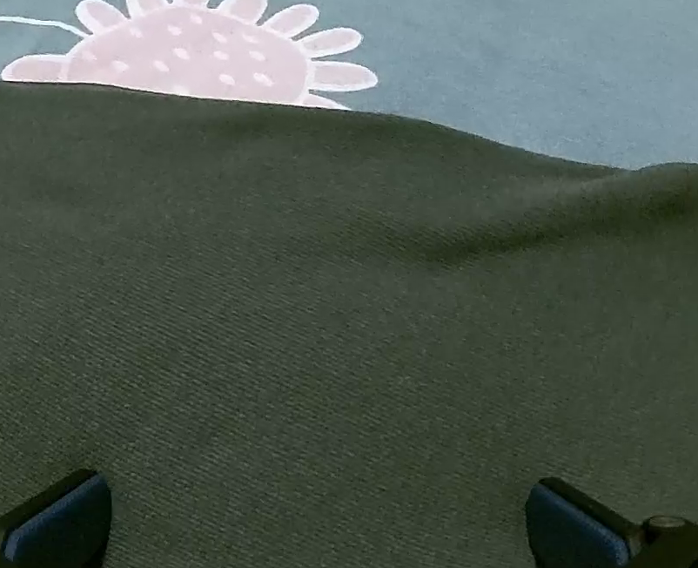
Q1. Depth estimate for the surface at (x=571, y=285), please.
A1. Estimated at 171 millimeters.

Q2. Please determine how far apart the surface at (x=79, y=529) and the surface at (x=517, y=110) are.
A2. My estimate is 197 millimeters.

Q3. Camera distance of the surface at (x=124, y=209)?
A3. About 180 millimeters from the camera.

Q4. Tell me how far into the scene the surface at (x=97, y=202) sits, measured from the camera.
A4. Roughly 181 millimeters.

